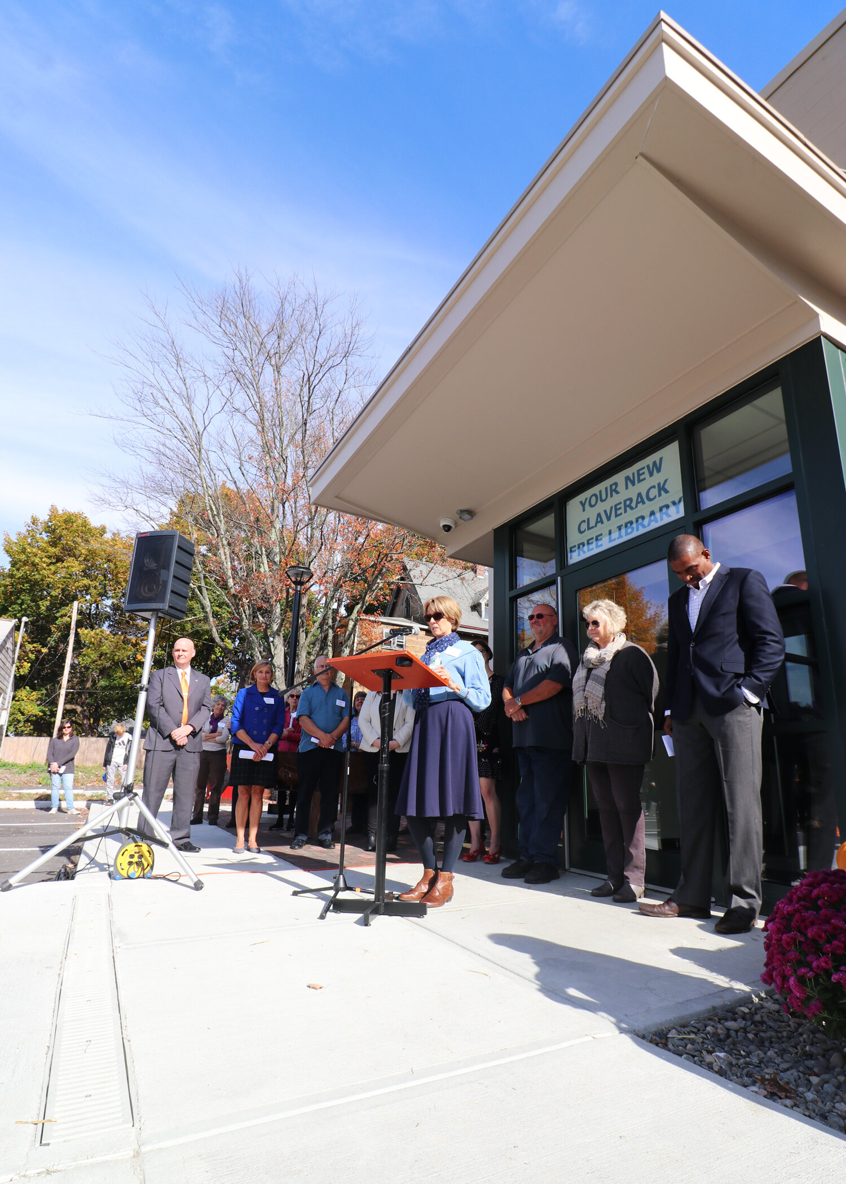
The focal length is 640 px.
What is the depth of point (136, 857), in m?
4.28
